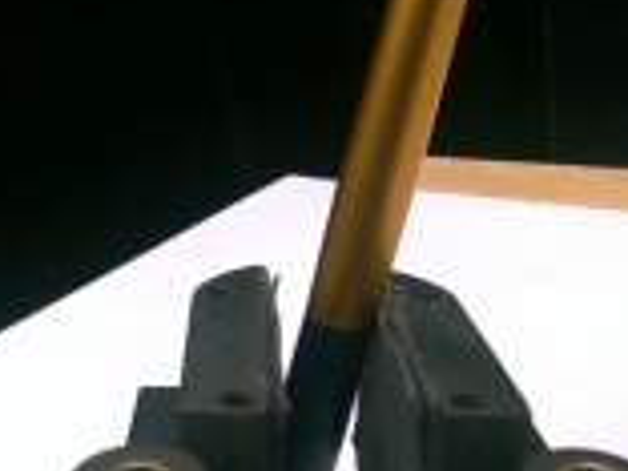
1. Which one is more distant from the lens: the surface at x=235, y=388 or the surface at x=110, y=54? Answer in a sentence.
The surface at x=110, y=54 is farther.
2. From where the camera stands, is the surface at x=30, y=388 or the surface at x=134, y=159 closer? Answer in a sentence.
It looks like the surface at x=30, y=388 is nearer.
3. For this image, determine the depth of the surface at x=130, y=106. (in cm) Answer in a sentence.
The depth is 134 cm.
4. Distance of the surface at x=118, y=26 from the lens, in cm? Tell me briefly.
Around 131 cm.
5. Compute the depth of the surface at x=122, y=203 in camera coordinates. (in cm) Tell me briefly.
Estimated at 133 cm.
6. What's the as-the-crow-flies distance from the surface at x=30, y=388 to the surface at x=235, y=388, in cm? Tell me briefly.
Roughly 37 cm in a straight line.
